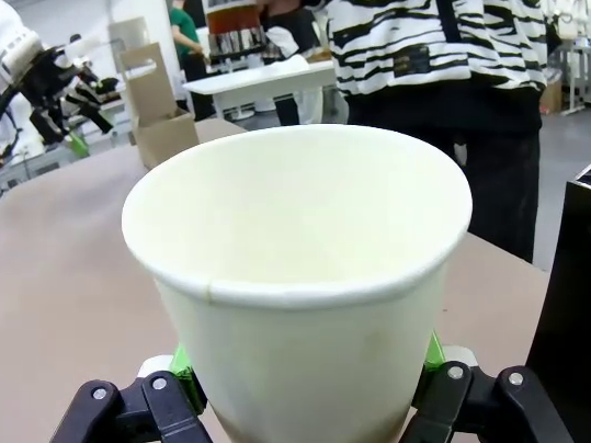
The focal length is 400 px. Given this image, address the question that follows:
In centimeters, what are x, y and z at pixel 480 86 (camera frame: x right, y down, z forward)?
(22.6, -16.3, 43.0)

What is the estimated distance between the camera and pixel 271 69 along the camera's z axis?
6.235 feet

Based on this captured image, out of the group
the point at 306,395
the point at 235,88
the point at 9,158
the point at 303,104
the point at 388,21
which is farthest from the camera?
the point at 303,104

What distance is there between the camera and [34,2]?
13.733 ft

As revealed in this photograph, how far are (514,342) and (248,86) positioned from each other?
1.615 metres

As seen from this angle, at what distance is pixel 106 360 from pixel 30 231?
0.400m

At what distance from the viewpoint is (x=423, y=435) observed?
0.248ft

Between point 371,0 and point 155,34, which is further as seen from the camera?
point 155,34

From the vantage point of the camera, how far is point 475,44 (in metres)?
0.414

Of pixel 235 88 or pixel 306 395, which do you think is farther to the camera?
pixel 235 88

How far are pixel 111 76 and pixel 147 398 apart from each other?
246.56 inches

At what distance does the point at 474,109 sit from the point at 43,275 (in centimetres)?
56.3

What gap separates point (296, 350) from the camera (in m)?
0.069

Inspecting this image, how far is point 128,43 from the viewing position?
5.239 metres

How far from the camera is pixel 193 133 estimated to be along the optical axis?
64.0 centimetres

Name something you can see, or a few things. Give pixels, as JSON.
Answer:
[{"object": "drink", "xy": [231, 18]}, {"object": "cup", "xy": [300, 274]}]

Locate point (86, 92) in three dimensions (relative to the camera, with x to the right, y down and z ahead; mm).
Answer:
(-347, -214, 577)

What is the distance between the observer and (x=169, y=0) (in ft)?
17.484
